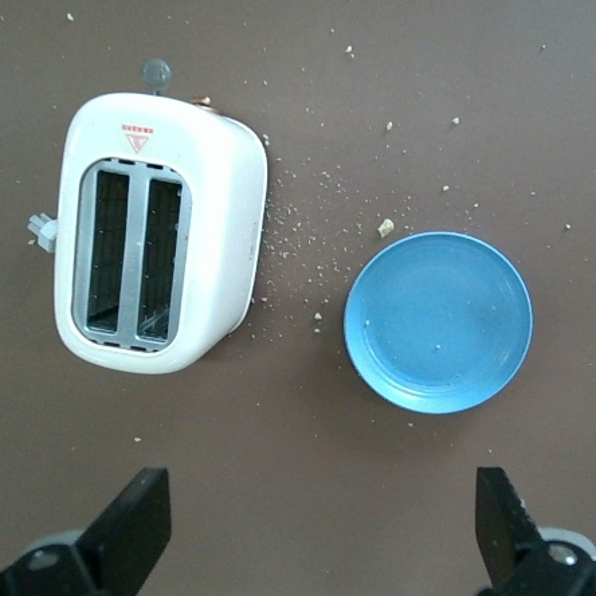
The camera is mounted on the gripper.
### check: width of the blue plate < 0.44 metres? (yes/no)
Yes.

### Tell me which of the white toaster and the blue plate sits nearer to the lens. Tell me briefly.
That's the white toaster.

